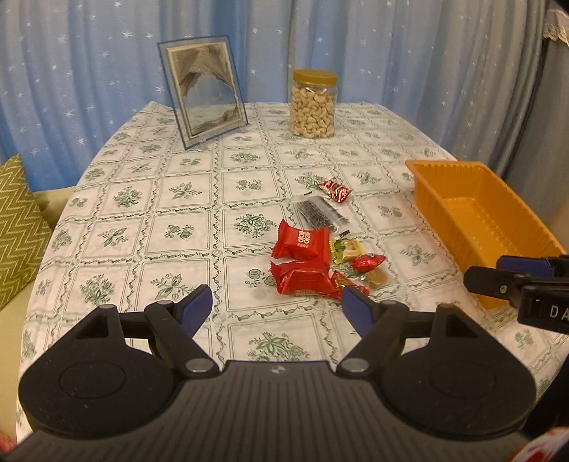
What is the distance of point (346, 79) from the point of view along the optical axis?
76.1 centimetres

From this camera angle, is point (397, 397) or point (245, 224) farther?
point (245, 224)

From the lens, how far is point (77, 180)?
805 millimetres

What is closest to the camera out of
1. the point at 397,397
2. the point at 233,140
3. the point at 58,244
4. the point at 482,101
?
the point at 397,397

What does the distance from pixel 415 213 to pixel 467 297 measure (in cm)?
15.9

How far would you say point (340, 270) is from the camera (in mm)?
294

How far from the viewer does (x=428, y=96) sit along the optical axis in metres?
0.840

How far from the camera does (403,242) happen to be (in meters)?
0.325

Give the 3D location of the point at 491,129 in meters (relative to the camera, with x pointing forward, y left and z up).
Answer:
(0.929, -1.058, 0.474)

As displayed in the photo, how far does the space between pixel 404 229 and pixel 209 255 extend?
263mm

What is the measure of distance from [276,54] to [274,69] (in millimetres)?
48

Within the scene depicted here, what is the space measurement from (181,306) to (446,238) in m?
0.343

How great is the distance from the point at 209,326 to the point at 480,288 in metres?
0.234

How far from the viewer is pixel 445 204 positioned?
28.9 cm

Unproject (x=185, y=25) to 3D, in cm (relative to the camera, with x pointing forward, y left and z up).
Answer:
(56.2, 26.2, 56.8)

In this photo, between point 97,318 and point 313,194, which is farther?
point 313,194

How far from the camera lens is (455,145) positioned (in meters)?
1.091

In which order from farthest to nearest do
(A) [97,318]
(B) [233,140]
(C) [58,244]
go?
(B) [233,140] → (C) [58,244] → (A) [97,318]

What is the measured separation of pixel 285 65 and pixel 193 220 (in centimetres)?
59.3

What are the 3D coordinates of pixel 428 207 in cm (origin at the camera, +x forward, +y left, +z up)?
(34.3, -22.0, 2.5)

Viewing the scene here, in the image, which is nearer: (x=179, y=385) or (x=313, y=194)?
(x=179, y=385)

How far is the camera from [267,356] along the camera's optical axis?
218mm

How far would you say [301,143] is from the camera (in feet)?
1.698
